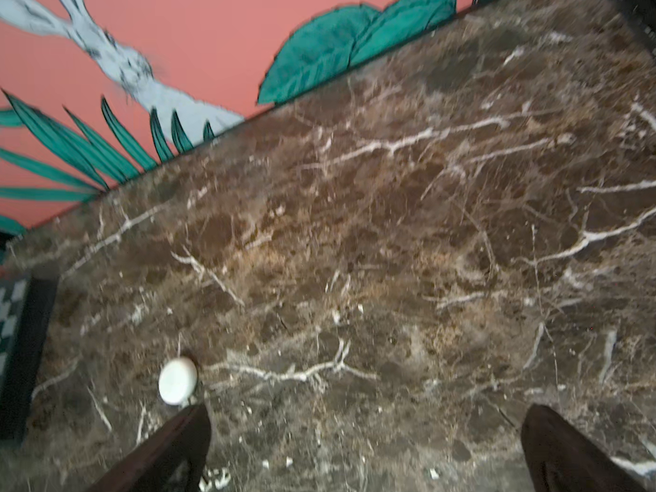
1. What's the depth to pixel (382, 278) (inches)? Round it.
about 14 in
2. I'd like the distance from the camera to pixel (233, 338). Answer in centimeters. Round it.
about 42 cm
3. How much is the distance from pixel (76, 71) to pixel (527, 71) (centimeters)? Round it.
about 60 cm
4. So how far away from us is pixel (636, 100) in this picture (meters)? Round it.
about 0.28 m
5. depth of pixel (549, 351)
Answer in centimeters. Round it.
about 26 cm
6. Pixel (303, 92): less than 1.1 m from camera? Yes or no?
yes
